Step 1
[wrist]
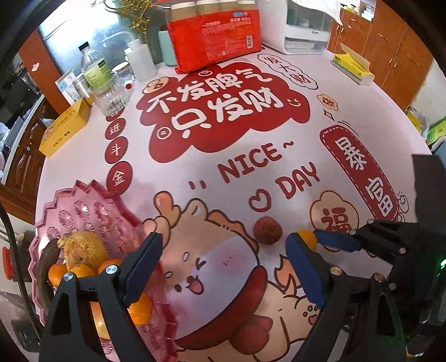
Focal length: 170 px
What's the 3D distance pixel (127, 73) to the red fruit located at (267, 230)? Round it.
20 inches

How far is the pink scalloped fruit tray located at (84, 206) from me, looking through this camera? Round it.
7 inches

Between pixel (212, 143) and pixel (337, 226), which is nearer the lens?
pixel (337, 226)

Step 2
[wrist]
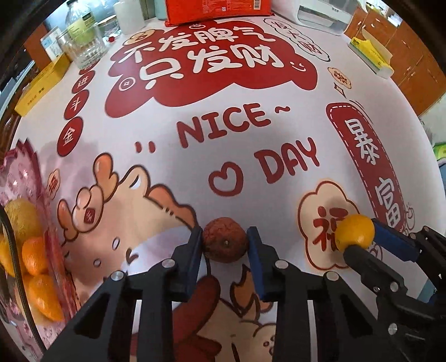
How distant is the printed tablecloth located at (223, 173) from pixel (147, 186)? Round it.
3 inches

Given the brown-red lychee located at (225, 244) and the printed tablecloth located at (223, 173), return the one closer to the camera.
the brown-red lychee

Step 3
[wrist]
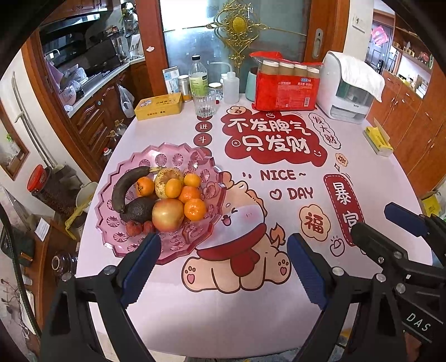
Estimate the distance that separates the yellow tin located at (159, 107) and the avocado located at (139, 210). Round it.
17 inches

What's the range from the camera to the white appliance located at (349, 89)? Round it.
18 inches

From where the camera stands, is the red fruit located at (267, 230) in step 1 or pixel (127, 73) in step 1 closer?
the red fruit located at (267, 230) in step 1

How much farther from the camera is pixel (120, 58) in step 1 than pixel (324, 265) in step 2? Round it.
8 inches

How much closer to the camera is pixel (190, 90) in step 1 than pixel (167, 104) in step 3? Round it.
9 inches

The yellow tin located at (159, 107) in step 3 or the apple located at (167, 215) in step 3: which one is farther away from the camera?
the yellow tin

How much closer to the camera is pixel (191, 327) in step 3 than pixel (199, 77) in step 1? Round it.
5 inches

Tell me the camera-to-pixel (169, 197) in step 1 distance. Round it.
9 inches

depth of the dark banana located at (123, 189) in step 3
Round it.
13 inches

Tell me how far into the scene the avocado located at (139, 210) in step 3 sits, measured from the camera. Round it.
12 inches

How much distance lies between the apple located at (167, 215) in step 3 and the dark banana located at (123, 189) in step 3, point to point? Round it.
5 inches

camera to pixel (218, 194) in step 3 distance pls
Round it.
12 inches

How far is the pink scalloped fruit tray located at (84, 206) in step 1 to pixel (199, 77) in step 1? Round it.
14 inches

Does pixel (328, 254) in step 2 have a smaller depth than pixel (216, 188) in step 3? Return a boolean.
true

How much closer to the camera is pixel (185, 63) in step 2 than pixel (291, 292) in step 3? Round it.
3 inches

